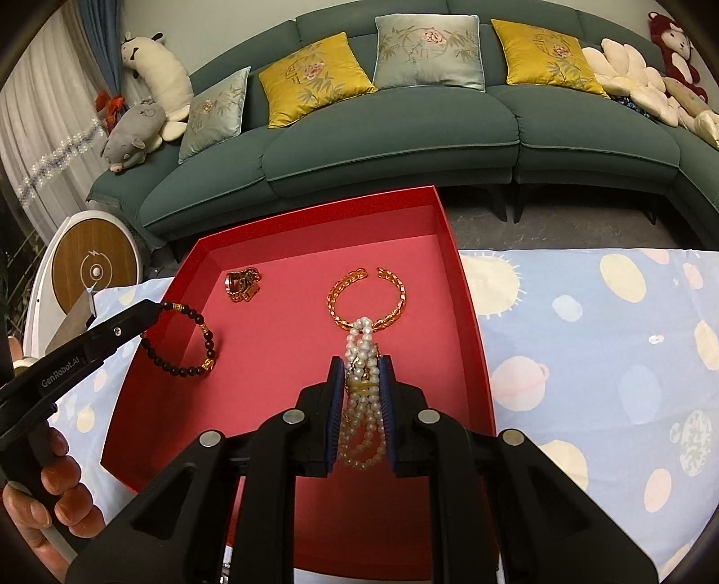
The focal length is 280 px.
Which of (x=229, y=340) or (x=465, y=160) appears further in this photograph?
(x=465, y=160)

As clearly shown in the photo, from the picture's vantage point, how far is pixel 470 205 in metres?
0.879

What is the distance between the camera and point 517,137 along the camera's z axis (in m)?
0.526

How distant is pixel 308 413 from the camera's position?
0.270 ft

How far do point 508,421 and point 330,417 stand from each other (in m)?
0.104

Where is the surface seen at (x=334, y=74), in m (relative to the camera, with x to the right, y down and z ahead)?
(-0.095, -0.798, 0.786)

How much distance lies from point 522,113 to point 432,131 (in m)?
0.262

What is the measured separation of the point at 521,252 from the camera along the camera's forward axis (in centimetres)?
19.8

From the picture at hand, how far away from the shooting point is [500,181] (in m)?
0.674

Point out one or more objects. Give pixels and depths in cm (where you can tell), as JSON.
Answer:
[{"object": "gold watch", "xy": [241, 285], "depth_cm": 24.0}, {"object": "gold open bangle", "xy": [366, 294]}, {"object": "white pearl strand", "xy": [363, 387]}, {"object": "blue patterned cloth", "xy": [607, 360]}, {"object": "red tray", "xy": [315, 211], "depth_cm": 22.7}]

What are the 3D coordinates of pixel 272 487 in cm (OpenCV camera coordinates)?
(-2.0, 4.4, 4.8)

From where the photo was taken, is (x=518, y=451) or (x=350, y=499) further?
(x=350, y=499)

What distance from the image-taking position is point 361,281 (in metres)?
0.220

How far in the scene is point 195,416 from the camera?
171 mm

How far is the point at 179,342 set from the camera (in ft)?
0.695

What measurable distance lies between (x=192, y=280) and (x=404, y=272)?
0.203 meters

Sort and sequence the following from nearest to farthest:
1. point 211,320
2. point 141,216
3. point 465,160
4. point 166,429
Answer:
point 166,429 < point 211,320 < point 465,160 < point 141,216

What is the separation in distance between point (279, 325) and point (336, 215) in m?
0.103
